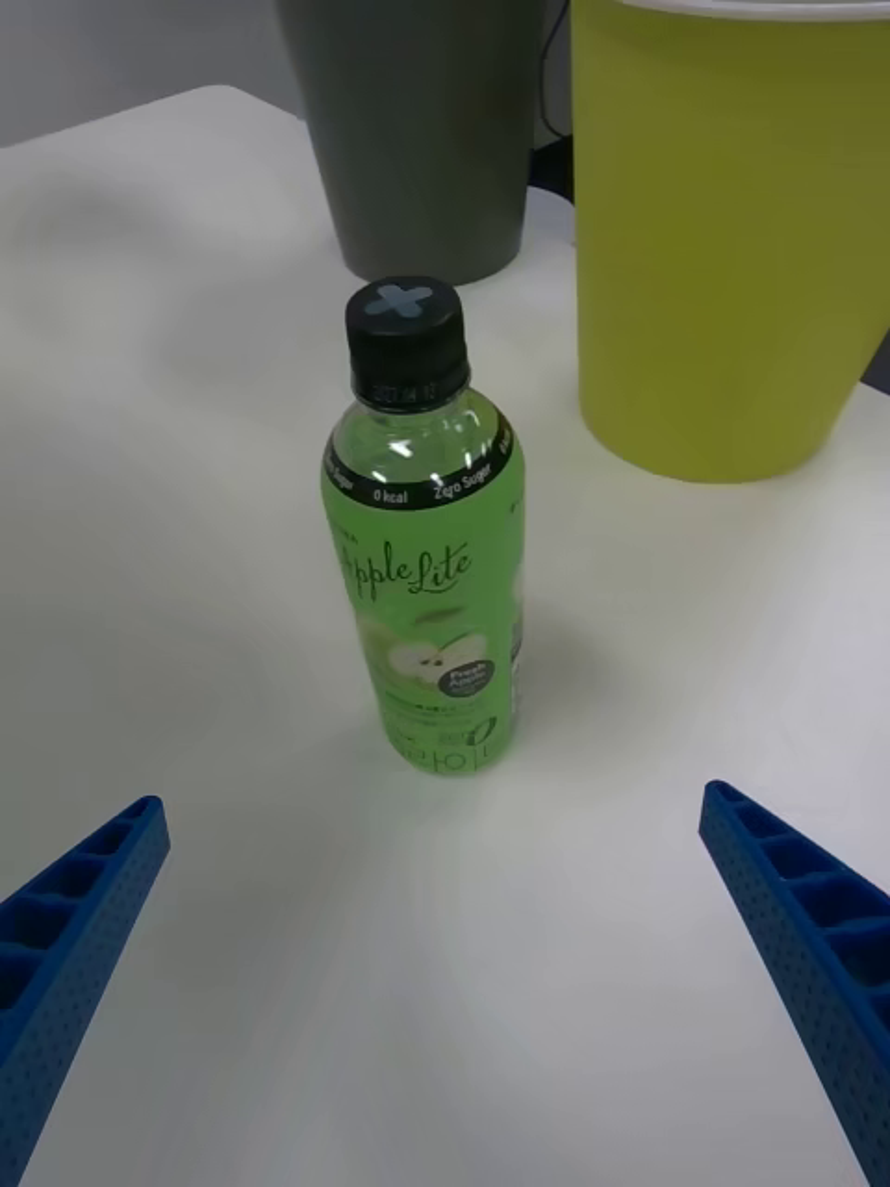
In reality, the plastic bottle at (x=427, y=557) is 5.9 cm wide.
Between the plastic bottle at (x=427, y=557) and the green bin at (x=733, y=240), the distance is 22.0 cm.
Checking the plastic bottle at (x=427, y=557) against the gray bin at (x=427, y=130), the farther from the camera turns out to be the gray bin.
